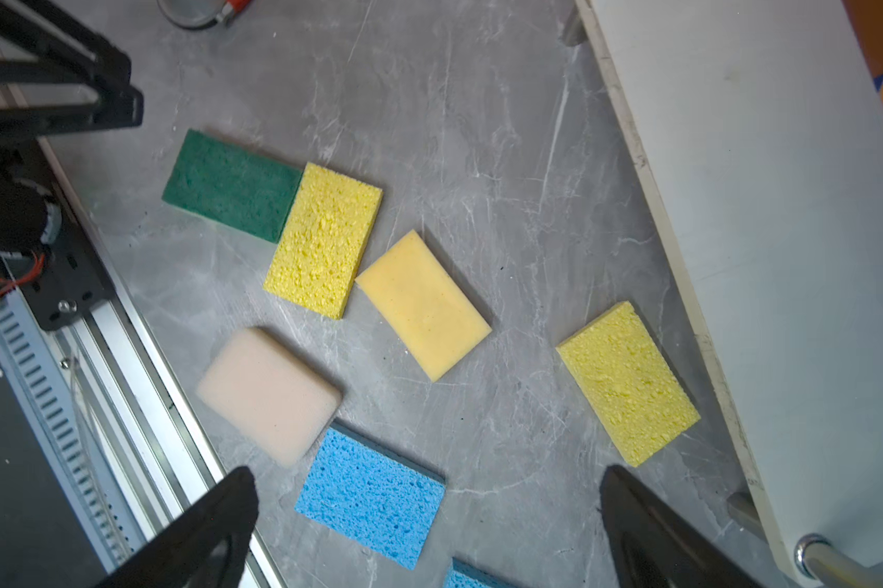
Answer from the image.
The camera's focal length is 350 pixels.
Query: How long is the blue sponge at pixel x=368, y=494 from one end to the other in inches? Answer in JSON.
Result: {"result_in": 4.7}
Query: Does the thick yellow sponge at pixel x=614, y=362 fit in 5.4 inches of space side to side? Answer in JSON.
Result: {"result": true}
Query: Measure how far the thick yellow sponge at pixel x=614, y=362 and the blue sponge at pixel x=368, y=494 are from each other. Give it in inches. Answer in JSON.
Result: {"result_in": 10.1}
